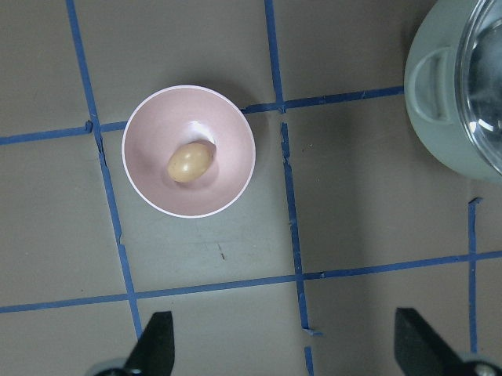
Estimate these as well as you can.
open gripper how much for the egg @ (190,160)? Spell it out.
Six centimetres
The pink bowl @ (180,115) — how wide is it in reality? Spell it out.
Fifteen centimetres
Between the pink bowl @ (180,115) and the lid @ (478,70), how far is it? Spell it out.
Thirty-five centimetres
